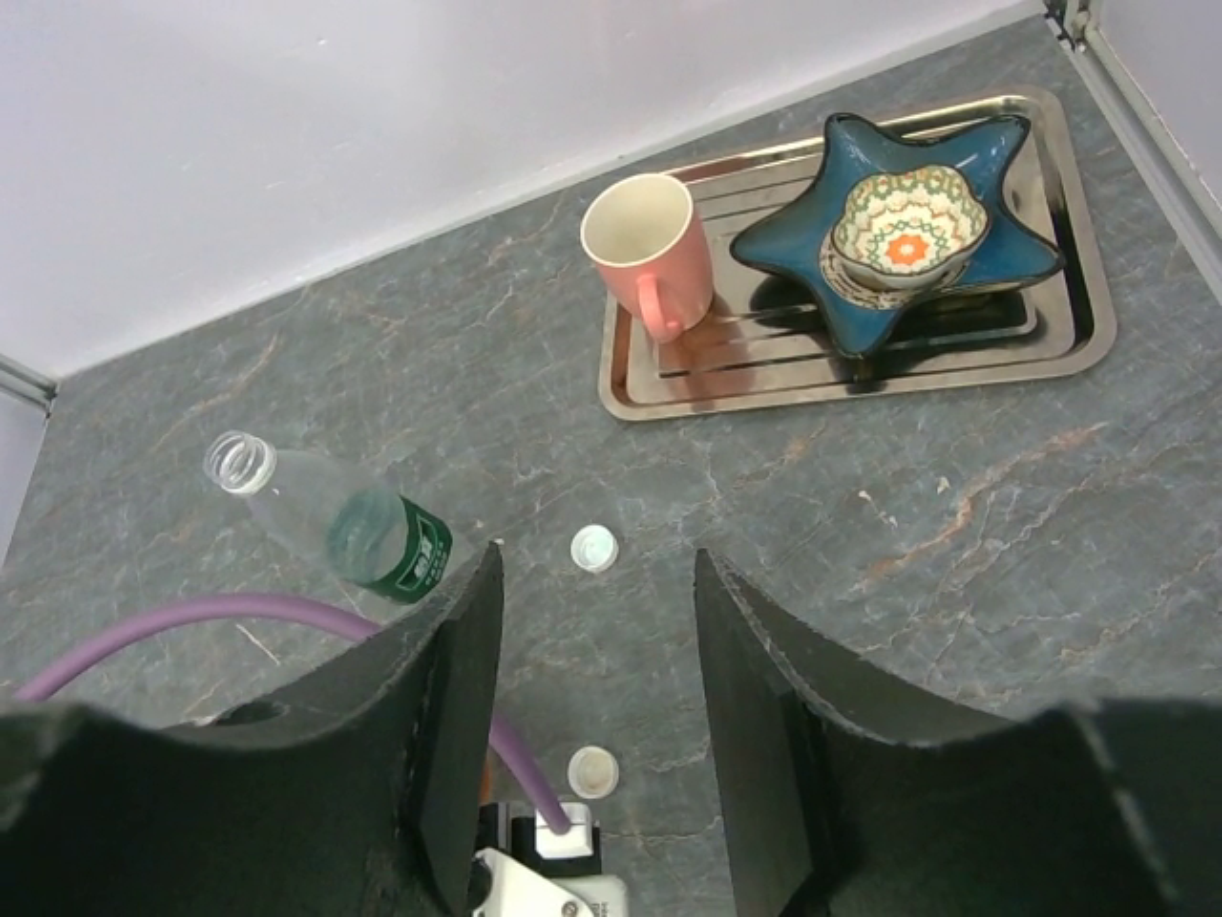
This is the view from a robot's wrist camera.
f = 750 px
### If a text caption were centered exactly between the pink mug and the bottle at (325, 507), on which side of the caption would the pink mug be: right or left? Answer in JSON.
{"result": "right"}

### Going to the bottle at (325, 507) after the pink mug, would the gripper head left or right? Answer in JSON.
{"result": "left"}

